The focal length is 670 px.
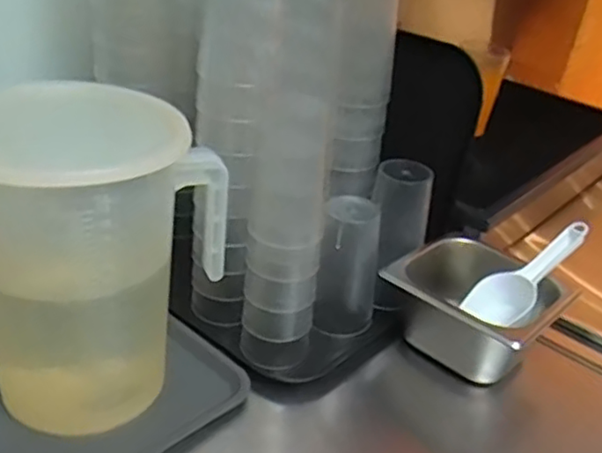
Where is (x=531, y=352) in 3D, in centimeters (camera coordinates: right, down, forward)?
(28.0, 15.4, 81.4)

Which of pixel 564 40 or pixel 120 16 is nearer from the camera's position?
pixel 120 16

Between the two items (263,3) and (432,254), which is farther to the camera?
(432,254)

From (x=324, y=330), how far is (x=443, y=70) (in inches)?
12.41

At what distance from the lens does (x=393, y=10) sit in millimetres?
698

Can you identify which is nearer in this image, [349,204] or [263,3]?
[263,3]

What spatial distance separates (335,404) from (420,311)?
21.1 cm

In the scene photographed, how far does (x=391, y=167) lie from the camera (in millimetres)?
774

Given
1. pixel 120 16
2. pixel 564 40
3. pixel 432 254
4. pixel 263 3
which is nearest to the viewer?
pixel 263 3

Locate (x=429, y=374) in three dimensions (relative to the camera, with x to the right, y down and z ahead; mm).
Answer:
(147, 168, 760)

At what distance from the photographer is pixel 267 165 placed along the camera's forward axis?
0.63 m

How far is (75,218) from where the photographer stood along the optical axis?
48.5 centimetres

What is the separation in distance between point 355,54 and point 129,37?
0.24 m

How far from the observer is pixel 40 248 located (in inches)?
19.40

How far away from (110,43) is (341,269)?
1.143ft

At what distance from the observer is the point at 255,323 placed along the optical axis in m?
0.69

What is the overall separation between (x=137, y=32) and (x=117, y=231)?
298 millimetres

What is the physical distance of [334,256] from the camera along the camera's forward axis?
0.74m

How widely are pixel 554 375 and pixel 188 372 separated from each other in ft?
1.45

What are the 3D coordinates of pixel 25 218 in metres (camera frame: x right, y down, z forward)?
(-0.197, -0.006, 0.479)

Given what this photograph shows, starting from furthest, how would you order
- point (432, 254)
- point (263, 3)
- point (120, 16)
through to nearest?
point (432, 254) > point (120, 16) > point (263, 3)

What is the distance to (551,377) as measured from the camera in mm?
811

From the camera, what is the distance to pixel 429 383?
30.02 inches
